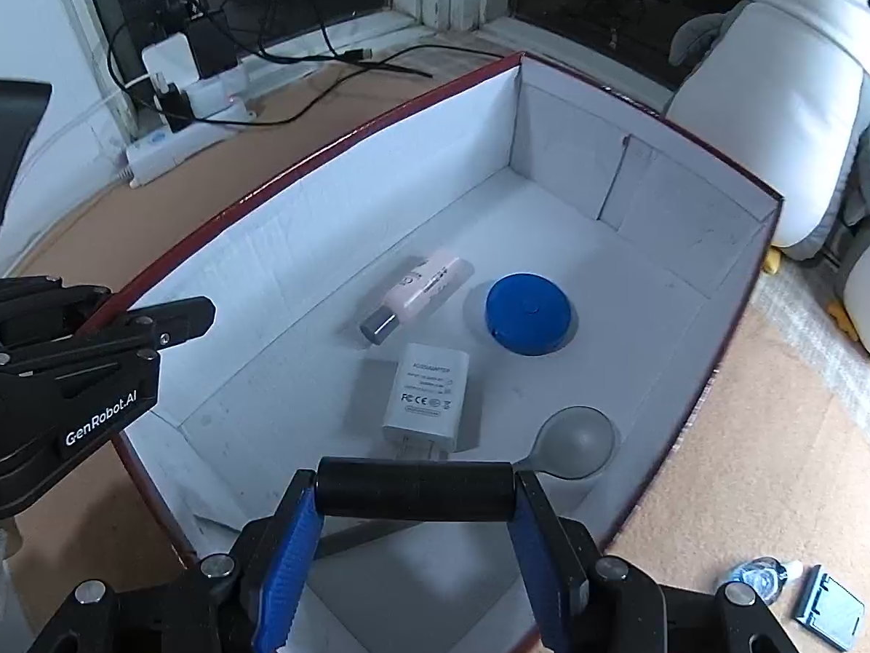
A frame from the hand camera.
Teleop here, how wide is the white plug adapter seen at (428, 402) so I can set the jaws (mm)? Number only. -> 34
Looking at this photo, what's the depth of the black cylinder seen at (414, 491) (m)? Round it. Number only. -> 0.11
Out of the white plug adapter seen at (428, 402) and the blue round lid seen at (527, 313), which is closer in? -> white plug adapter
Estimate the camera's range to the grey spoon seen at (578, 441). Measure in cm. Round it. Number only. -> 21
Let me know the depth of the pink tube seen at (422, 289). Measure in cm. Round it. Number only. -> 25
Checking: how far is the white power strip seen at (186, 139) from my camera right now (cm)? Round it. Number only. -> 34
